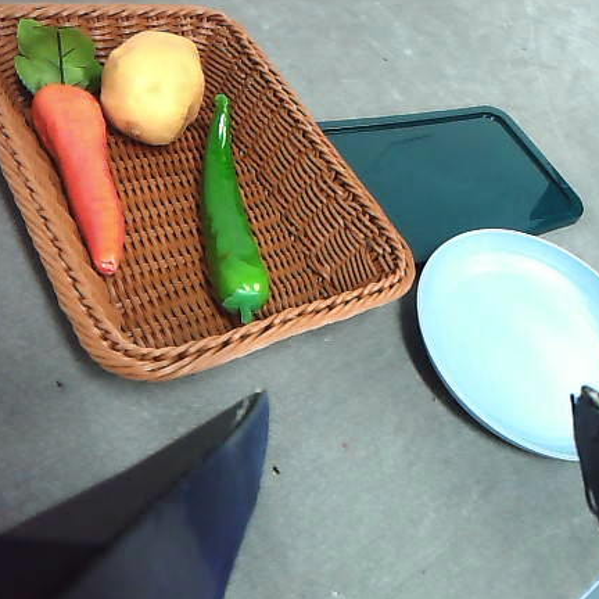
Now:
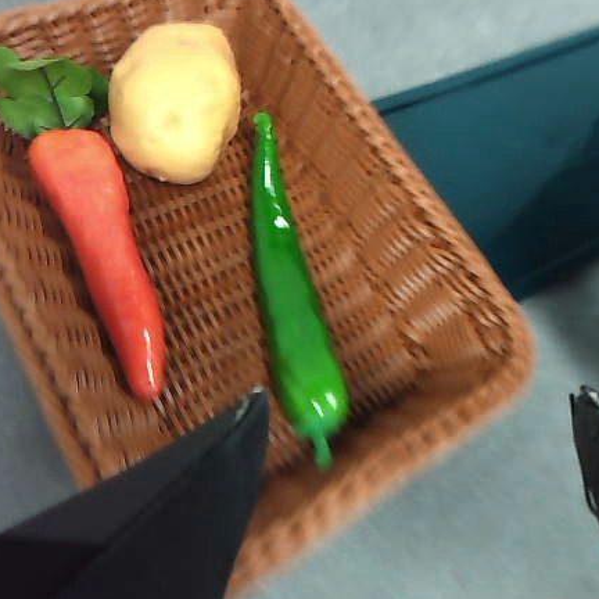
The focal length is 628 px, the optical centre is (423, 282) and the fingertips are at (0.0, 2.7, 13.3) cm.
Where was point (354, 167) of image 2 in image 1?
[287, 148]
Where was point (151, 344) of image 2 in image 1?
[113, 236]
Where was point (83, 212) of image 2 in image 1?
[73, 140]
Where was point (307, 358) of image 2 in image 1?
[241, 256]
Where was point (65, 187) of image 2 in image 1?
[61, 122]
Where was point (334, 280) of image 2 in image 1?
[263, 230]
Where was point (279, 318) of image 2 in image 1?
[220, 231]
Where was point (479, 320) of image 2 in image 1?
[375, 250]
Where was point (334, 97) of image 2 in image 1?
[277, 98]
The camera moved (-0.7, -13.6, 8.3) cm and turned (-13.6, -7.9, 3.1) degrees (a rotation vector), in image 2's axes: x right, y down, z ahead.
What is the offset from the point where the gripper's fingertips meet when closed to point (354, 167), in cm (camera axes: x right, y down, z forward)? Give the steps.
Same point in image 1: (287, 148)
Lens distortion: small
Corrected for the turn = (287, 148) rotated by (13.6, 7.9, -3.1) degrees = (357, -9)
Disparity in y = -9 − 167 = -176 px
Pixels from centre = -9 − 282 = -291 px
Depth = (focal length × move down − pixels from centre × move ahead) ÷ disparity = (628 × (-13.6) − (-291) × 8.3) ÷ (-176) = (-8540.8 − (-2415.3)) ÷ (-176) = -6125.5 ÷ (-176) = 34.8 cm
Right of the camera = (x − centre x) × depth ÷ focal length = (354 − 423) × 34.8 ÷ 628 = -3.8 cm
Down from the camera = (y − centre y) × depth ÷ focal length = (167 − 282) × 34.8 ÷ 628 = -6.4 cm
Offset = (right, down, depth) − fingertips = (-3.8, -6.4, 34.8) − (0.0, 2.7, 13.3) = (-3.8, -9.1, 21.5) cm
Between the fingers? no
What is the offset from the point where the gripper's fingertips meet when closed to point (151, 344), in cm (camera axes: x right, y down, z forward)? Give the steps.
Same point in image 1: (113, 236)
Lens distortion: small
Corrected for the turn = (113, 236) rotated by (13.6, 7.9, -3.1) degrees = (198, 102)
Disparity in y = 102 − 344 = -242 px
Pixels from centre = 102 − 282 = -180 px
Depth = (focal length × move down − pixels from centre × move ahead) ÷ disparity = (628 × (-13.6) − (-180) × 8.3) ÷ (-242) = (-8540.8 − (-1494)) ÷ (-242) = -7046.8 ÷ (-242) = 29.1 cm
Right of the camera = (x − centre x) × depth ÷ focal length = (151 − 423) × 29.1 ÷ 628 = -12.6 cm
Down from the camera = (y − centre y) × depth ÷ focal length = (344 − 282) × 29.1 ÷ 628 = 2.9 cm
Offset = (right, down, depth) − fingertips = (-12.6, 2.9, 29.1) − (0.0, 2.7, 13.3) = (-12.6, 0.2, 15.8) cm
Between the fingers? no
